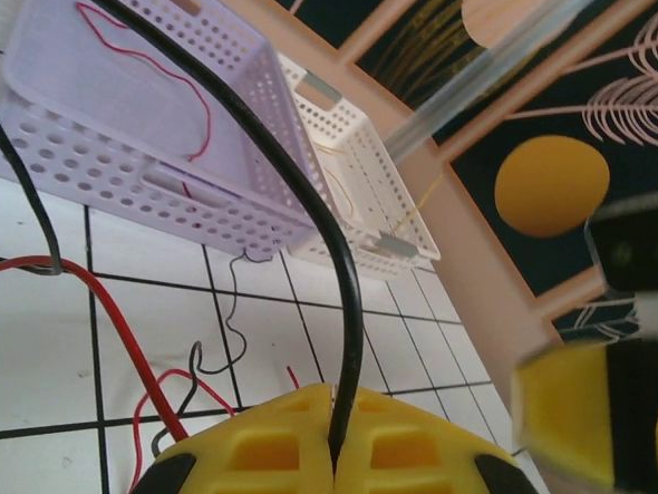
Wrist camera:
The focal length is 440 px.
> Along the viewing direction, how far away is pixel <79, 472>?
about 224 millimetres
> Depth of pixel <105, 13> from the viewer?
about 476 millimetres
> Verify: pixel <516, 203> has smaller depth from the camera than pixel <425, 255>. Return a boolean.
false
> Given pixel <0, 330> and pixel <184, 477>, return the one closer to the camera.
pixel <184, 477>
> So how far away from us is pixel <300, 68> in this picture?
about 606 millimetres
